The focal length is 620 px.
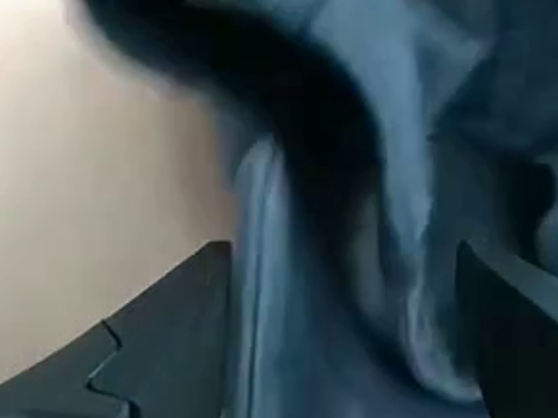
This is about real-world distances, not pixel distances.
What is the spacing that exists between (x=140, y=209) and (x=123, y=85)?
0.112 ft

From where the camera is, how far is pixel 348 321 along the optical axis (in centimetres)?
13.0

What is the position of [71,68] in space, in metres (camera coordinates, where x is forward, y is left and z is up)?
(0.164, 0.054, 0.037)

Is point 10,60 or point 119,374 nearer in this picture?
point 119,374

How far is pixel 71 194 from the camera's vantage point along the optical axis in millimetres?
157

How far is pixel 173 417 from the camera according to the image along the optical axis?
69 millimetres

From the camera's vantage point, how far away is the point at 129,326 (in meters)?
0.073

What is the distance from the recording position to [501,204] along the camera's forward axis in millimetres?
146

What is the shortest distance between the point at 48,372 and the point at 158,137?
0.105 m

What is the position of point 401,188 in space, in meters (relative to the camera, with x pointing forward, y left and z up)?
(0.119, -0.023, 0.004)

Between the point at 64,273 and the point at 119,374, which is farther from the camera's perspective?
the point at 64,273

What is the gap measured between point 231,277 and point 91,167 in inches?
2.88

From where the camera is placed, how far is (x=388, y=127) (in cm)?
11.6

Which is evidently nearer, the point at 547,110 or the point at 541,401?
the point at 541,401

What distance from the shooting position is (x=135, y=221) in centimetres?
15.7

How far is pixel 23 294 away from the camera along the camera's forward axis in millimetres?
151

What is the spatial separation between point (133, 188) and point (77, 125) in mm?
22

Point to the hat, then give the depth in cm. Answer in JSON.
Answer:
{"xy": [332, 267], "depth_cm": 12.8}
